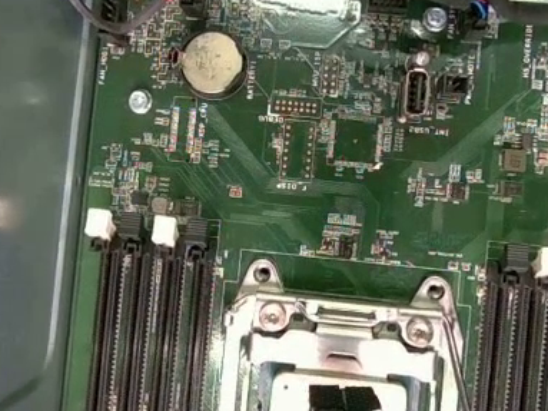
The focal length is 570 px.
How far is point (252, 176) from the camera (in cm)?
18.6
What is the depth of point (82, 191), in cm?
18.8
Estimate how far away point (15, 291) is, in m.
0.16
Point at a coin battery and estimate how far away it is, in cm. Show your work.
Position in the image: (212, 62)
Endpoints: (198, 32), (230, 96)
Apparent size = √((230 − 198)² + (96 − 32)²) = 72 px
Actual size ≈ 2.3 cm
Distance from the camera = focal length × actual size ÷ apparent size = 570 × 2.3 ÷ 72 = 18.2 cm
